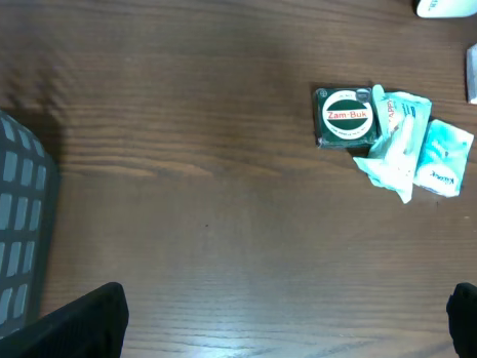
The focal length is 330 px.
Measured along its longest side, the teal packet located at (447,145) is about 3 inches.
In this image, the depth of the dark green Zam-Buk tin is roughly 14 inches.
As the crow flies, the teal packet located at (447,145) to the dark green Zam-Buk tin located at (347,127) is 4 inches.
